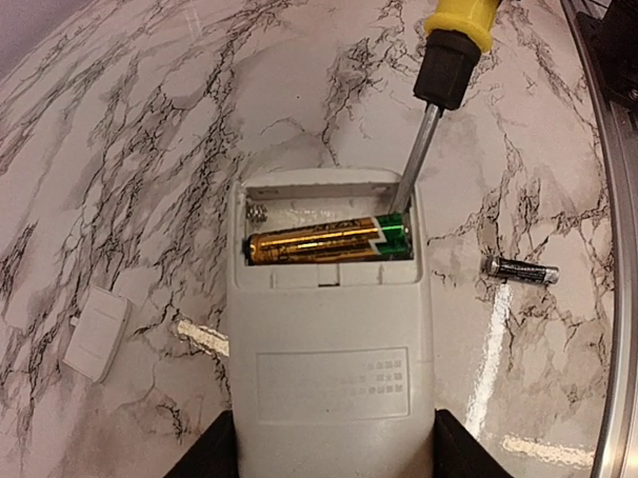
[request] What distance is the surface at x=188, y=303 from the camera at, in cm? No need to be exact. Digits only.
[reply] 17
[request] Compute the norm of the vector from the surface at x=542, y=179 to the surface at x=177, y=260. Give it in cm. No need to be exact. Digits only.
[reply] 23
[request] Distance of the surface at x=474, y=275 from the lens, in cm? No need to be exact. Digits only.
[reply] 17
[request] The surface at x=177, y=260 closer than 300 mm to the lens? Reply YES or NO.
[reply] YES.
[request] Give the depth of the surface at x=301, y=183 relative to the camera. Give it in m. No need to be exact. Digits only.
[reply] 0.10
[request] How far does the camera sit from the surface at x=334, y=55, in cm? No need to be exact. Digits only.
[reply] 26
